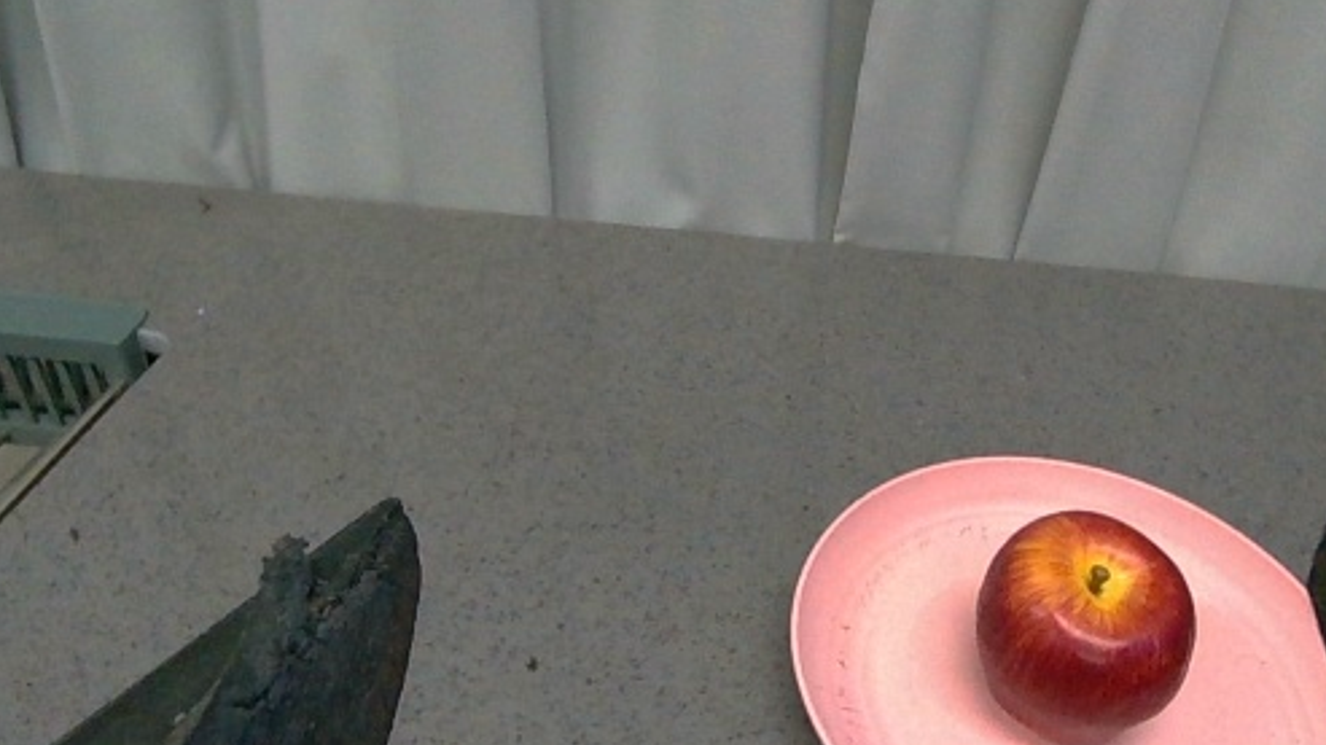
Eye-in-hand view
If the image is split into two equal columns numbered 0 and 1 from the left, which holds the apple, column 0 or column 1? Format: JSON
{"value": "column 1"}
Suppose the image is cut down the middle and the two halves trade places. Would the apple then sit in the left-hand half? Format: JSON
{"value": "yes"}
